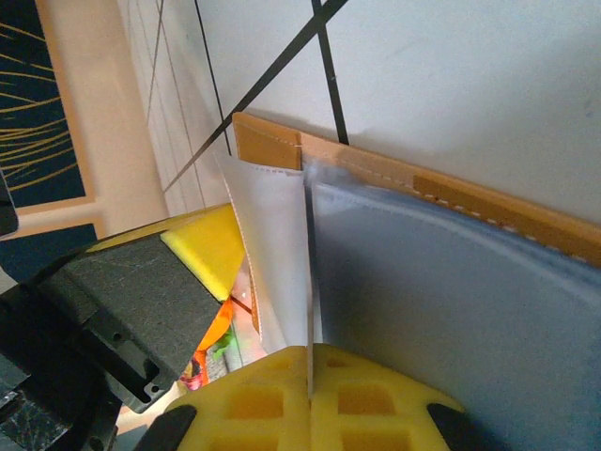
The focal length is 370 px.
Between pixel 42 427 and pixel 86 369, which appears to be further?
pixel 86 369

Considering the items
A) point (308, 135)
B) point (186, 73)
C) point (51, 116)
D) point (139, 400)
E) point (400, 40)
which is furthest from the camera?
point (51, 116)

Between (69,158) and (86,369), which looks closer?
(86,369)

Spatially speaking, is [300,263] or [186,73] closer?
[300,263]

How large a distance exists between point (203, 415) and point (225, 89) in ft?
0.44

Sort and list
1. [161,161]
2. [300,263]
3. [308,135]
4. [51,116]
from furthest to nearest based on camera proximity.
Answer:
[51,116] > [161,161] > [300,263] > [308,135]

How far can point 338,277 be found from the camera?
98 millimetres

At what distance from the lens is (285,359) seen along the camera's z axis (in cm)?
8.2

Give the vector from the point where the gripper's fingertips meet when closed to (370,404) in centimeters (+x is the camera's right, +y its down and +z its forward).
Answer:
(1.2, 0.0, -2.1)

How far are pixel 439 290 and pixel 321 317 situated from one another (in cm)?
5.1

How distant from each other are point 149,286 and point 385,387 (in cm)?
9.3

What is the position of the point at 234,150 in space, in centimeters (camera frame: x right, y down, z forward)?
(-3.0, -3.5, 16.7)

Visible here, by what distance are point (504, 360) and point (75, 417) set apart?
0.399 feet

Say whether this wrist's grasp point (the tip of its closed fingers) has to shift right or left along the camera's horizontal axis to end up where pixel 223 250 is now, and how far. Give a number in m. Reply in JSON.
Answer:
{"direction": "left", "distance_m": 0.032}

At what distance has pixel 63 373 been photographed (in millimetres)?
120

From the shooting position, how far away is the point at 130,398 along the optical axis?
138 mm

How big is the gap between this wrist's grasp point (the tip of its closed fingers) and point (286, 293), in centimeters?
3.9

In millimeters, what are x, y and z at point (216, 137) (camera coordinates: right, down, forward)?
(-43, -48, 192)

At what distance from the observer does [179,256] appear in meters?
0.13

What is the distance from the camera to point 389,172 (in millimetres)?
72

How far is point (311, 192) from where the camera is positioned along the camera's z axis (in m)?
0.10

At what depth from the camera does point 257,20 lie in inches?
4.44

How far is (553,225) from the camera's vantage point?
0.152 ft

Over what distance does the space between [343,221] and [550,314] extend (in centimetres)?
4.9

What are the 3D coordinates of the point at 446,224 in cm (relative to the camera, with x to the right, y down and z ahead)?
(2.4, -0.1, 6.1)

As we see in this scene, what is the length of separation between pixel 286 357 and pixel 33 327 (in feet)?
0.30

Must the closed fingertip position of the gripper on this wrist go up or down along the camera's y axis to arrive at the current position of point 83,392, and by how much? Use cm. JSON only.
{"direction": "down", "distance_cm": 2.0}
